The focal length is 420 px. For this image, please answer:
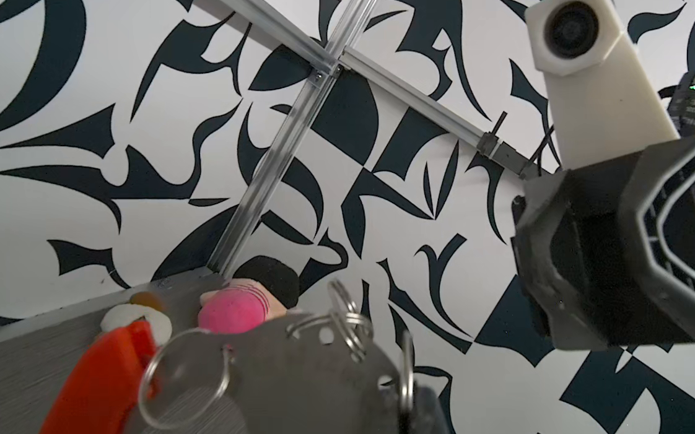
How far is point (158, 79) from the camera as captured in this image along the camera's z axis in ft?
1.67

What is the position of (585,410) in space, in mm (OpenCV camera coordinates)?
(405, 303, 681)

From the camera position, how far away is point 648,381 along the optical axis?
0.65 m

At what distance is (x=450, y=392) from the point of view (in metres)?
0.76

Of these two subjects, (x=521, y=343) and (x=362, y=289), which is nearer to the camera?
(x=521, y=343)

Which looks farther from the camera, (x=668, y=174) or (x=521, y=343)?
(x=521, y=343)

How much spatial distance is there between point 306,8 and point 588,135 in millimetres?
580

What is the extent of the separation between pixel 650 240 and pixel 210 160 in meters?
0.66

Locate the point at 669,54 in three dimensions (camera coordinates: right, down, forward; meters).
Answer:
(0.530, -0.249, 0.598)

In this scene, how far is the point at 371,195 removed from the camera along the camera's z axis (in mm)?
779

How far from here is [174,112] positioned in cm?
56.1

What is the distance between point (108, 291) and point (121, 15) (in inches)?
14.91

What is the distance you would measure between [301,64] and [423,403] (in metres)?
0.71

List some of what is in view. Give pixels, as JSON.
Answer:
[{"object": "keyring", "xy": [225, 380]}]

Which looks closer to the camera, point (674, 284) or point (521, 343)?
point (674, 284)

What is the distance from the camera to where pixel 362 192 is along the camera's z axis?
78.5 cm

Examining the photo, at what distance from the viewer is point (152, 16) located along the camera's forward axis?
0.45 metres

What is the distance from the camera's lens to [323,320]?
0.11 m
